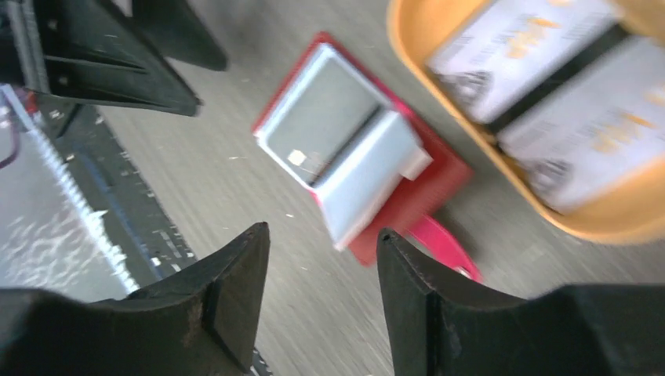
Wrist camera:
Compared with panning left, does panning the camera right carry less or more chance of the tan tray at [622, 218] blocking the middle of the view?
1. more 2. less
1. more
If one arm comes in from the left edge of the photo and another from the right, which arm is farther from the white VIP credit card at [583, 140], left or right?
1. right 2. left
2. left
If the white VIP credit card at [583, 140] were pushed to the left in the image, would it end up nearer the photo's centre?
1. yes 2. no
1. yes
